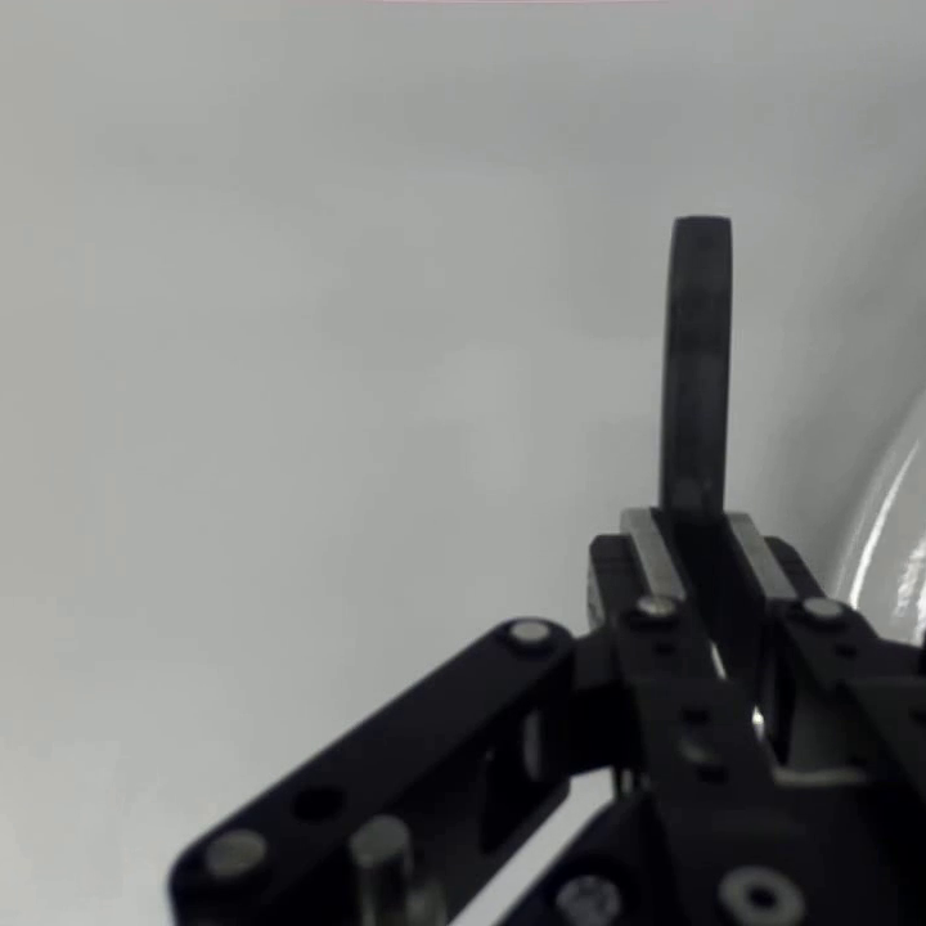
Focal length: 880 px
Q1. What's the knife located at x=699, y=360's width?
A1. Close to 1.2 cm.

